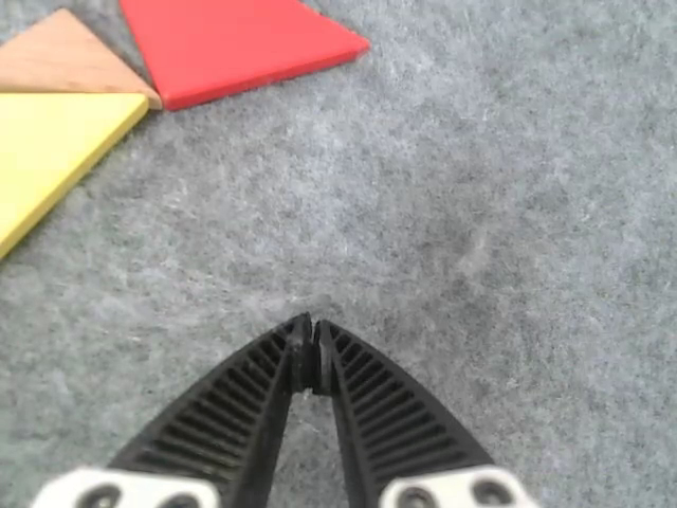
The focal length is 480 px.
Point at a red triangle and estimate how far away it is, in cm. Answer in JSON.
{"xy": [239, 42], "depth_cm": 14.4}
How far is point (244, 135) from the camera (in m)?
0.148
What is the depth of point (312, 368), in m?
0.123
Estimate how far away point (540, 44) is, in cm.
18.6
